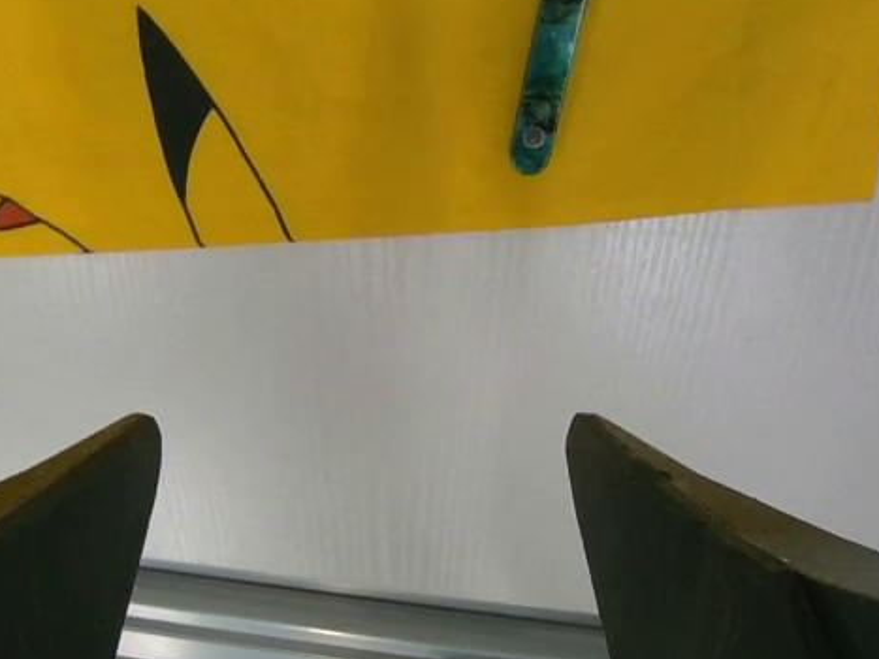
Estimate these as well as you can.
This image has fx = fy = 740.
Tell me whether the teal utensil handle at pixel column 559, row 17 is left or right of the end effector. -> right
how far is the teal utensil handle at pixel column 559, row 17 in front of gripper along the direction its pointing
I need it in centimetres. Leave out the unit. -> 11.5
